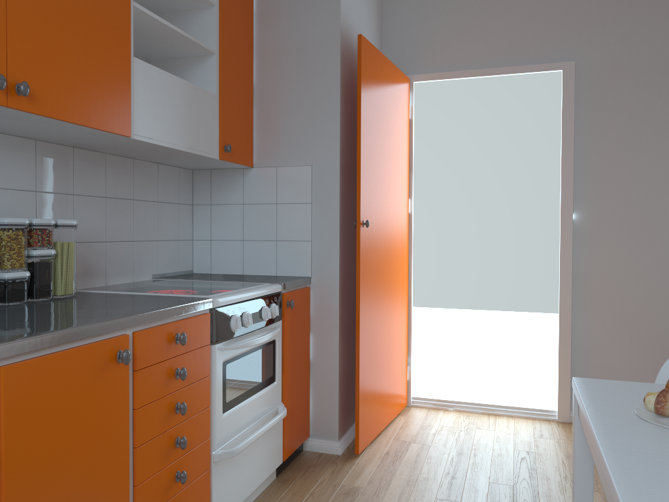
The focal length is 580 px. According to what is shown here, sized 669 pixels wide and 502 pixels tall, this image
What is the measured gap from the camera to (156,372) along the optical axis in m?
1.64

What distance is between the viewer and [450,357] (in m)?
10.0

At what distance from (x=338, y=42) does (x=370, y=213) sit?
2.76ft

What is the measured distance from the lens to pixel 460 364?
954cm

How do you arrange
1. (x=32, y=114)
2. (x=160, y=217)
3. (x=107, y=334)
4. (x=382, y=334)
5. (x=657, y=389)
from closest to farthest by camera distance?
(x=657, y=389), (x=107, y=334), (x=32, y=114), (x=160, y=217), (x=382, y=334)

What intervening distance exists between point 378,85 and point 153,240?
138cm

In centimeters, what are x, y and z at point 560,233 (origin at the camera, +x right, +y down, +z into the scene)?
(139, -7, 331)

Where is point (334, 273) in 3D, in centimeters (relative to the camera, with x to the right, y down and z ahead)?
(8, 14, 283)

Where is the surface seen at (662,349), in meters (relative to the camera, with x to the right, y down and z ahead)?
(1.90, 0.58, 3.18)

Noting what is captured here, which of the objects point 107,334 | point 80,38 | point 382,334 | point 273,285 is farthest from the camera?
point 382,334

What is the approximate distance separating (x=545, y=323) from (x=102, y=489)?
13.8 meters

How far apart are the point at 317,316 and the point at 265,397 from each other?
610 mm

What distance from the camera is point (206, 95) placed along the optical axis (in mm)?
2519

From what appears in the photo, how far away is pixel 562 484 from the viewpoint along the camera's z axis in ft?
8.22

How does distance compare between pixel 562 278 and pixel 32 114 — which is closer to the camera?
pixel 32 114

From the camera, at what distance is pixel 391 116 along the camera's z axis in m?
3.20

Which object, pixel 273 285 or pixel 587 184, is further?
pixel 587 184

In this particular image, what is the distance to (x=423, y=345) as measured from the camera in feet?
36.5

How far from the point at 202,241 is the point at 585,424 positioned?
2.29 meters

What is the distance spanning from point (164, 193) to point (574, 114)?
232 cm

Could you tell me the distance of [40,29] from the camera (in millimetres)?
1627

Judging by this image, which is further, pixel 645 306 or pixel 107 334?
pixel 645 306

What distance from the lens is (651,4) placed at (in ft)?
10.4
